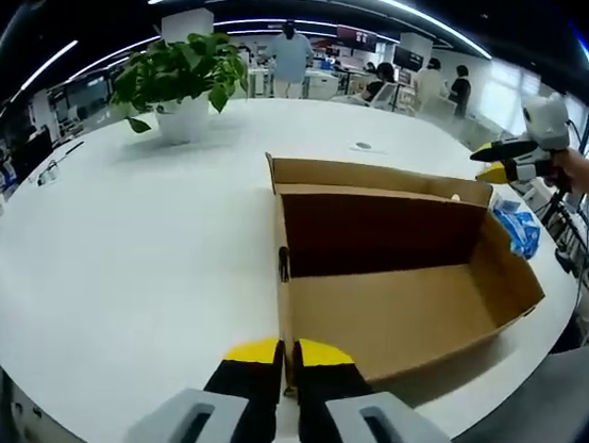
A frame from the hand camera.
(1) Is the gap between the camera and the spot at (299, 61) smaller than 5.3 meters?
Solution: Yes.
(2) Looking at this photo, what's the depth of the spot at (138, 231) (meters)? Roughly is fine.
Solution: 0.27 meters.
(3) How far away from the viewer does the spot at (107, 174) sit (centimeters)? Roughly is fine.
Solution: 40 centimeters.
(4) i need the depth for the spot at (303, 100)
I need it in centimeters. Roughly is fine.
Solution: 93 centimeters.
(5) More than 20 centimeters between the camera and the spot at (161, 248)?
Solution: Yes.
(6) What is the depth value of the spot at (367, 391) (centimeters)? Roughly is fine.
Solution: 6 centimeters.
